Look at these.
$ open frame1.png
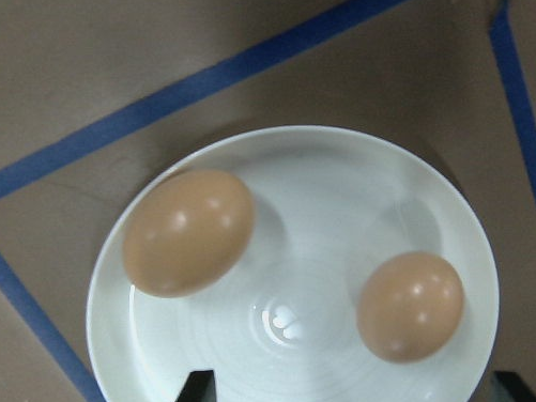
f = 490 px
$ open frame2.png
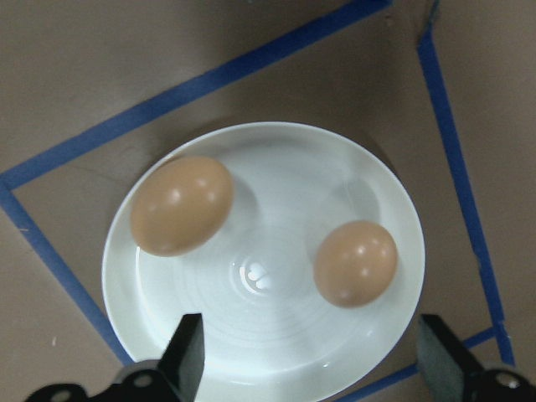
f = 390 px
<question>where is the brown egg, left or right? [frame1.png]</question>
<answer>left</answer>
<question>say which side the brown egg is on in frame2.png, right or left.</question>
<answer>left</answer>
